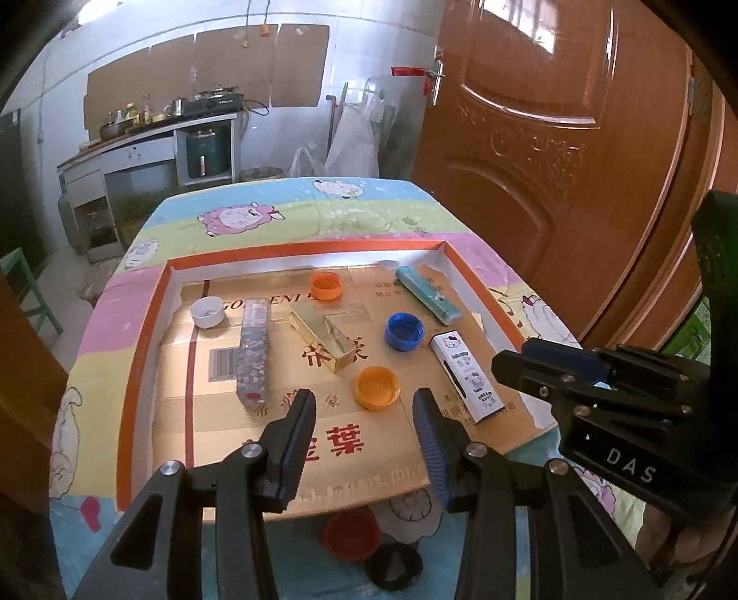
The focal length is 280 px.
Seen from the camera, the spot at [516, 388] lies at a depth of 5.1in.
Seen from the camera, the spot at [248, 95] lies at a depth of 49.5in.
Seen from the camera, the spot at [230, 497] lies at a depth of 2.2in.
